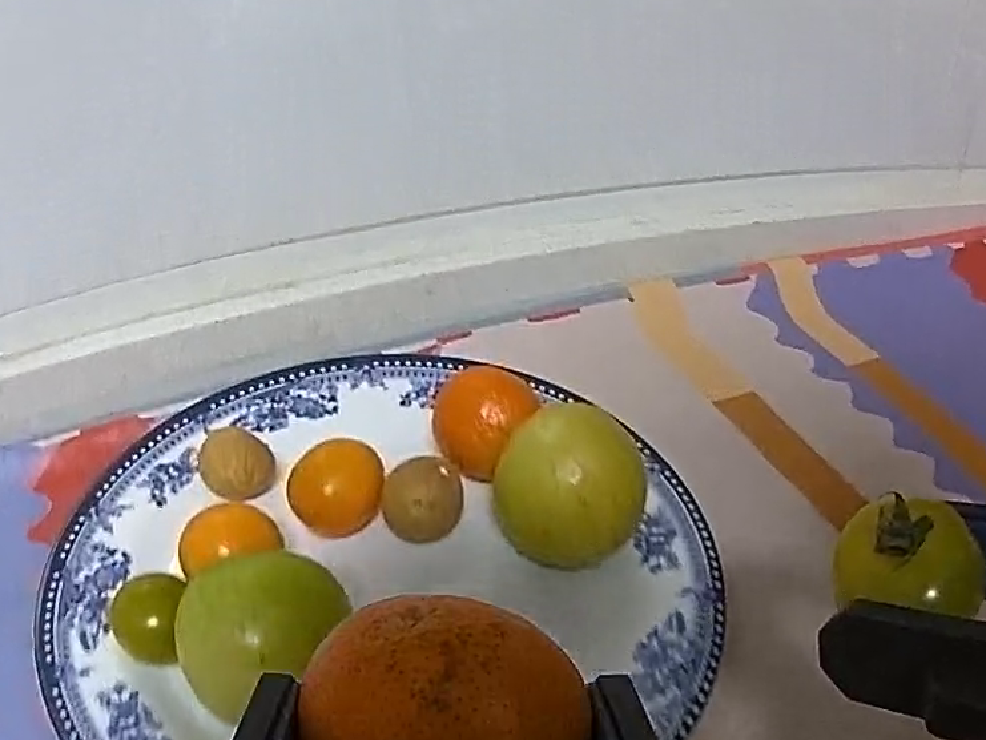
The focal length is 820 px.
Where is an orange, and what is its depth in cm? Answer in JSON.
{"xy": [337, 481], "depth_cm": 26.6}
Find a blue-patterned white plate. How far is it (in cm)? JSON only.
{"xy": [648, 614], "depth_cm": 24.4}
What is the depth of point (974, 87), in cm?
38.8
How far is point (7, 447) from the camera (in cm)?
30.5
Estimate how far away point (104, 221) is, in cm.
28.3
